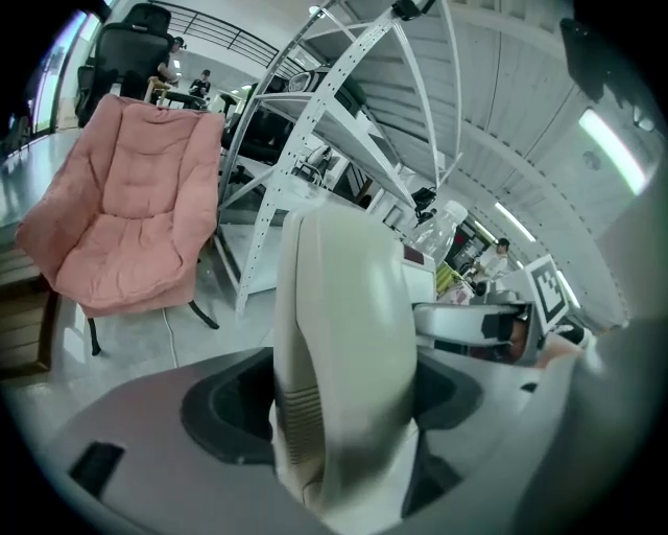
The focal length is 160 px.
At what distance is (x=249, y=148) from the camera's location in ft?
2.862

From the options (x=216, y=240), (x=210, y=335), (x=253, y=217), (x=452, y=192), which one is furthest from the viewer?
(x=452, y=192)

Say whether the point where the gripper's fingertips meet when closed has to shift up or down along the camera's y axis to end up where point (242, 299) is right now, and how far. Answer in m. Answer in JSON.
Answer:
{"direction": "down", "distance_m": 0.110}

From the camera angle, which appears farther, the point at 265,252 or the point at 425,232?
the point at 265,252

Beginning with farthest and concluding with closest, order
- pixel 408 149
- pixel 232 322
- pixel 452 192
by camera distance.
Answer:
pixel 452 192, pixel 408 149, pixel 232 322

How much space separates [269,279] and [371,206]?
192.4 cm

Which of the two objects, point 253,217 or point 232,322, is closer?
point 232,322

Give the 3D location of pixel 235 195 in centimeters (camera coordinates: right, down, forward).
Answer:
(-48.8, -35.1, 65.5)

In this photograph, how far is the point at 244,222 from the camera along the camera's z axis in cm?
108.0

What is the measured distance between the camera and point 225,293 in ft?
2.697

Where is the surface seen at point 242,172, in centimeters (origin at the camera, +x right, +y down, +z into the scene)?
(-81.7, -83.6, 114.9)

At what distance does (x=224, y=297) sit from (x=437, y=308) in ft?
3.318

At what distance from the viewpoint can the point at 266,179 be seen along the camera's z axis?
1.685 ft

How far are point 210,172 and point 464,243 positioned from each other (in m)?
7.053

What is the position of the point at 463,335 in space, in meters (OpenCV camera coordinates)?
(0.092, 0.049, 0.088)

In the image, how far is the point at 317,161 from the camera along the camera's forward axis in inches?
79.86

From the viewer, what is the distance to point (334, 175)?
132.82 inches

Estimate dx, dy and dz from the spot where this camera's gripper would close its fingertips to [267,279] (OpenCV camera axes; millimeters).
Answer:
(-395, 16, 749)

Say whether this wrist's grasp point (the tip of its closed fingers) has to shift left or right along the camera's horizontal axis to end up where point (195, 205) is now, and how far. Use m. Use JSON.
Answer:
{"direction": "left", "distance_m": 0.416}

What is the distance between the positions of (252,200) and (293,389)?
1.391 m

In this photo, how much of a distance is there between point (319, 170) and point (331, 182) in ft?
5.025

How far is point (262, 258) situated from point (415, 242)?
95.5 cm

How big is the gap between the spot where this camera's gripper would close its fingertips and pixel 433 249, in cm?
16.4

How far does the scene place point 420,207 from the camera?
1637 millimetres

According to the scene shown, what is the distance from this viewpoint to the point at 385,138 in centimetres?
130.0

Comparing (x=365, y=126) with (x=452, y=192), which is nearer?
(x=365, y=126)

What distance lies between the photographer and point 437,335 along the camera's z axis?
98mm
